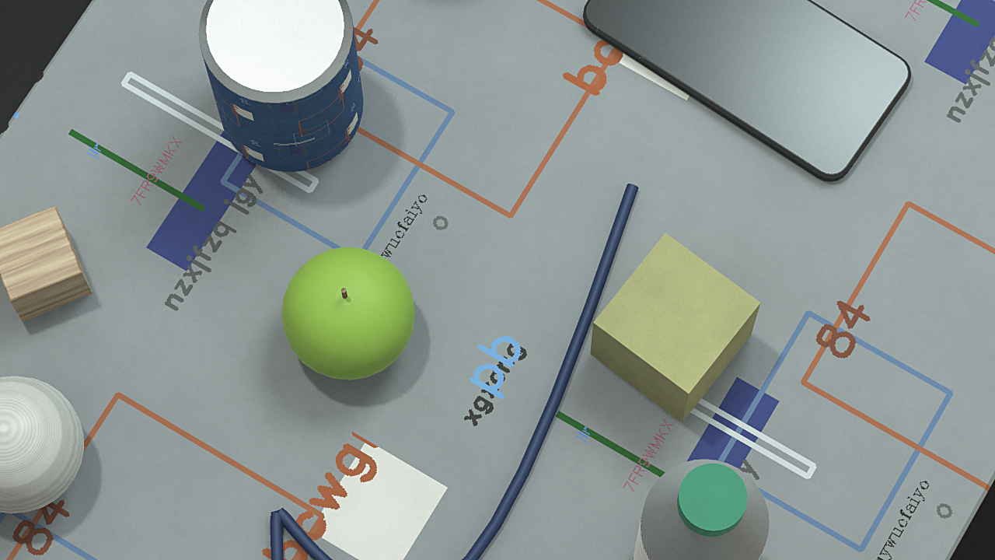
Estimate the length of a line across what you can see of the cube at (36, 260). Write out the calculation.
Actual size ≈ 4.9 cm
Endpoints: (20, 219), (55, 307)
Apparent size = sqrt((55 - 20)^2 + (307 - 219)^2) = 95 px
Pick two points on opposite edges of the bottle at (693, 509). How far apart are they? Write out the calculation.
Actual size ≈ 5.5 cm
Endpoints: (643, 509), (766, 509)
Apparent size = 766 - 643 = 123 px
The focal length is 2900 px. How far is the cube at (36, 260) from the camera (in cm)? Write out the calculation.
Distance from the camera = focal length * actual size / apparent size = 2900 * 4.9 / 95 = 149.6 cm
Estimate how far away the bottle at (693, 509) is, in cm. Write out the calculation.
Distance from the camera = focal length * actual size / apparent size = 2900 * 5.5 / 123 = 129.7 cm
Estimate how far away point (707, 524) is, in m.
1.26
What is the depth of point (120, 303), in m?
1.46
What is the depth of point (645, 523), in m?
1.31
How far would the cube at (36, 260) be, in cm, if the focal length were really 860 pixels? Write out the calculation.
Distance from the camera = focal length * actual size / apparent size = 860 * 4.9 / 95 = 44.4 cm
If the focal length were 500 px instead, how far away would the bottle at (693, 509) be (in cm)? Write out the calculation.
Distance from the camera = focal length * actual size / apparent size = 500 * 5.5 / 123 = 22.4 cm
